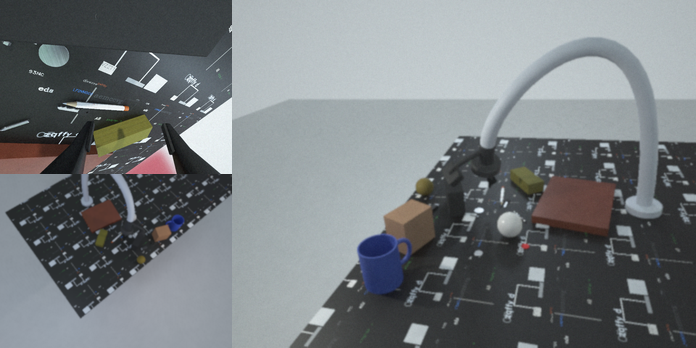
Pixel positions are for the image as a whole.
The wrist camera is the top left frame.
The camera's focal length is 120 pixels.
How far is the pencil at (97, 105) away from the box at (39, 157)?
~12.3 cm
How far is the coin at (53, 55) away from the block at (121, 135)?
~18.9 cm
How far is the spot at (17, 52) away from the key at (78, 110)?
~10.2 cm
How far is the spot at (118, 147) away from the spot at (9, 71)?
~23.3 cm
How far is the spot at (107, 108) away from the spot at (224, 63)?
~27.2 cm
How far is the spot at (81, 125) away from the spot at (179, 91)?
~21.7 cm
